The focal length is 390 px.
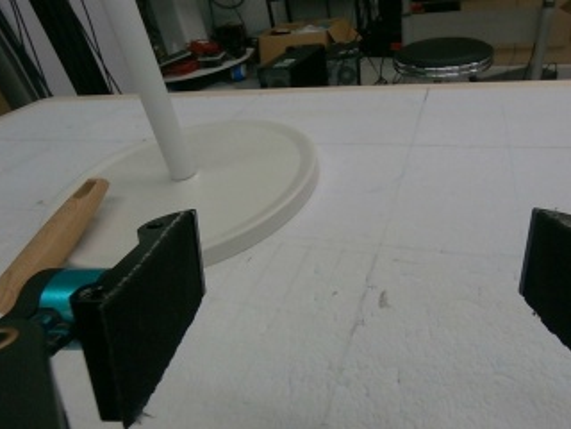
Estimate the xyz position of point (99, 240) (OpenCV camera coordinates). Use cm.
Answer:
(-11.8, 1.6, 25.8)

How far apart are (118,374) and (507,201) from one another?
0.231 meters

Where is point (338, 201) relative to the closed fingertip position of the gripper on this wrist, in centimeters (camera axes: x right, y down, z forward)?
(1.7, -1.6, 15.1)

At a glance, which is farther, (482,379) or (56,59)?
(56,59)

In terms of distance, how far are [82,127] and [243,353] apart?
432 millimetres

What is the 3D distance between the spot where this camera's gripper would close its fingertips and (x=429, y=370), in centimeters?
7.9

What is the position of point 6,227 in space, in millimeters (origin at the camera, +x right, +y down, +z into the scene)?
(-217, 10, 323)

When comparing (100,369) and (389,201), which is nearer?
(100,369)

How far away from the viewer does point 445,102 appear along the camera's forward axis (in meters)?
0.364

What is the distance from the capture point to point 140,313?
7.3 centimetres

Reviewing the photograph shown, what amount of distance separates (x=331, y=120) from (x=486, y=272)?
234 millimetres

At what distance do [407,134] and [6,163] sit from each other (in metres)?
0.424

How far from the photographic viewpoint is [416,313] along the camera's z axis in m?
0.174

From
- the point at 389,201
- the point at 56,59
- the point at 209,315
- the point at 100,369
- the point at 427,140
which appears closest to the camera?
the point at 100,369

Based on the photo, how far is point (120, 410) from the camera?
6.5 cm

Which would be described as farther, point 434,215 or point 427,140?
point 427,140

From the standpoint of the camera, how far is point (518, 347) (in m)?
0.150

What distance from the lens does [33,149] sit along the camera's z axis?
0.472 m

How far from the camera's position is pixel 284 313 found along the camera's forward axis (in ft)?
0.628

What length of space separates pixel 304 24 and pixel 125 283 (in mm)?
3222

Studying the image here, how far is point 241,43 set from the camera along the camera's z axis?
10.585 ft

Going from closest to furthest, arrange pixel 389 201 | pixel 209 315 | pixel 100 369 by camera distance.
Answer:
pixel 100 369 → pixel 209 315 → pixel 389 201

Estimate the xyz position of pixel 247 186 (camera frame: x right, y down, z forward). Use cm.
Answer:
(-2.6, -2.0, 27.9)

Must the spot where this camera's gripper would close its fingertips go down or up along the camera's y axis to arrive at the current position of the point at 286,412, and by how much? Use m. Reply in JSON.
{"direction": "down", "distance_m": 0.070}

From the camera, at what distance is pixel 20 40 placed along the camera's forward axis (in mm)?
1363

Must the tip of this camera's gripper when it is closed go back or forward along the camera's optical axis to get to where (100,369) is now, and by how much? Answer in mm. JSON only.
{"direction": "back", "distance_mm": 46}

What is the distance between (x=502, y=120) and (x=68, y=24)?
1.520 metres
